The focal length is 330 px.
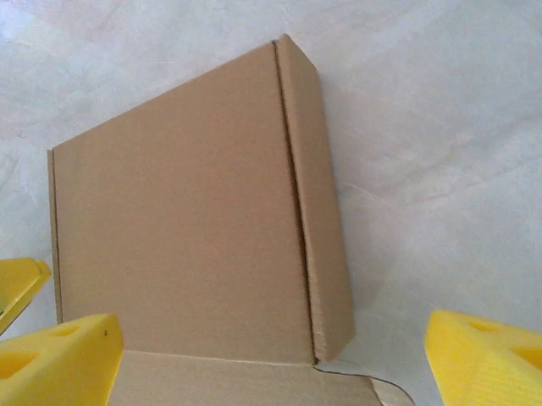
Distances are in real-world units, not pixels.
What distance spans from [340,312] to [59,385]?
11.1 centimetres

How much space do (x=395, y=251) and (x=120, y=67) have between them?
0.851ft

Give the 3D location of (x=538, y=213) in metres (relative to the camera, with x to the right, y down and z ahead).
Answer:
(0.107, 0.004, 0.130)

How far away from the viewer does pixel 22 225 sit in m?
0.36

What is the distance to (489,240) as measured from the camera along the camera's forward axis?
0.14m

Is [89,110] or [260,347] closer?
[260,347]

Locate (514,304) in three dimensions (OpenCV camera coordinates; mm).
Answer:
(100, 41, 133)

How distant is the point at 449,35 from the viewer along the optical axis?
5.89 inches

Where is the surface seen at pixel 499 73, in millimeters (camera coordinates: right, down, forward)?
(98, -55, 139)

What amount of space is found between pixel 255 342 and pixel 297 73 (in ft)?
0.40

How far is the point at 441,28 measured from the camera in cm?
15.1

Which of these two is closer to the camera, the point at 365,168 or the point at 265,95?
the point at 265,95

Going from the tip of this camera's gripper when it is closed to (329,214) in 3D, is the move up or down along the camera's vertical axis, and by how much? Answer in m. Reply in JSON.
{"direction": "up", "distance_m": 0.030}

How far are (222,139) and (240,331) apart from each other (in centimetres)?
8.8

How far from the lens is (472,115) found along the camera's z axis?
14.3cm

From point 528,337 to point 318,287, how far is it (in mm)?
71

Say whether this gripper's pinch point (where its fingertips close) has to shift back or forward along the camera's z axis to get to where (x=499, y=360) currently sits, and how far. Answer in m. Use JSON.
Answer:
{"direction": "back", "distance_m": 0.028}

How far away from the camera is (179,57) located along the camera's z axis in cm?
24.1

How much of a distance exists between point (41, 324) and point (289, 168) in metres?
0.33

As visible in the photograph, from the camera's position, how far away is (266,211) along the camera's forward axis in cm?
14.4

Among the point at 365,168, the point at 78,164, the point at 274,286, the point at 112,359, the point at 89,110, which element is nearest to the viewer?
the point at 112,359

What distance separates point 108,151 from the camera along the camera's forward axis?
0.667 ft

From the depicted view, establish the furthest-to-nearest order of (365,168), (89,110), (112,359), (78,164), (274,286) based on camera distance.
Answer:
(89,110) > (78,164) > (365,168) > (274,286) > (112,359)

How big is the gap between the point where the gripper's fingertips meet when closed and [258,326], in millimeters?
54

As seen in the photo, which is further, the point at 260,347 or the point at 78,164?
the point at 78,164

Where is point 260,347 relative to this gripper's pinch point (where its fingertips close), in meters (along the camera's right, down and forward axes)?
(-0.004, 0.027, 0.050)

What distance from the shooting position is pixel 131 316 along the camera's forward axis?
0.19m
